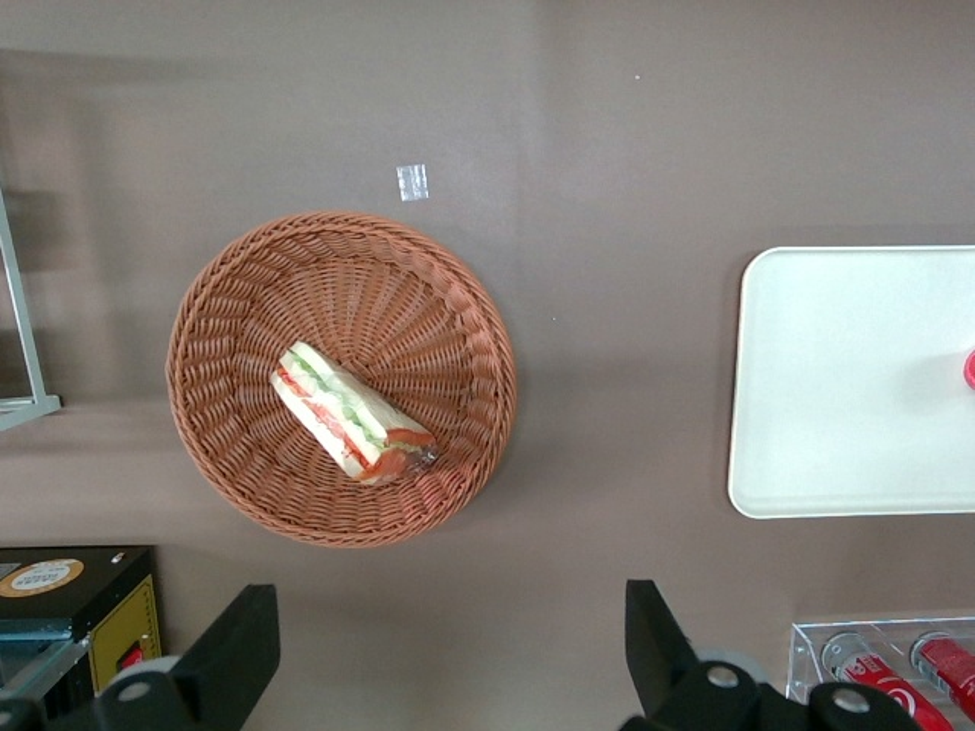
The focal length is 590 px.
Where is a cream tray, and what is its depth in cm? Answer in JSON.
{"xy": [853, 381], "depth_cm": 56.6}
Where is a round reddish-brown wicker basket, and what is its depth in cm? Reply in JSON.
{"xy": [229, 305], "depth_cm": 51.0}
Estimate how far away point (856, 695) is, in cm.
9.2
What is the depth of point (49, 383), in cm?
55.2
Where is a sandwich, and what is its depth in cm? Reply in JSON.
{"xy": [352, 419], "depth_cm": 45.6}
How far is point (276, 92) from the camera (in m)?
0.507
